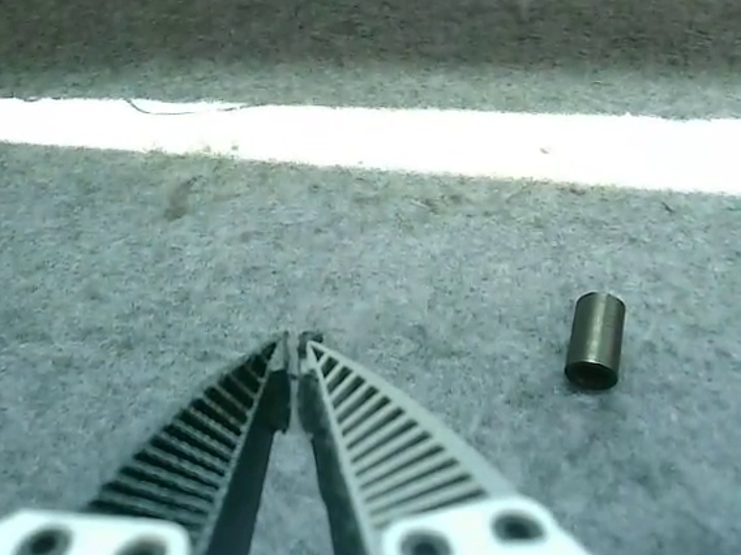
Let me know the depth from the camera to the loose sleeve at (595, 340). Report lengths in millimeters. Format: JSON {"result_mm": 215}
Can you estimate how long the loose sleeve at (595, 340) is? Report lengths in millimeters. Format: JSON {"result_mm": 38}
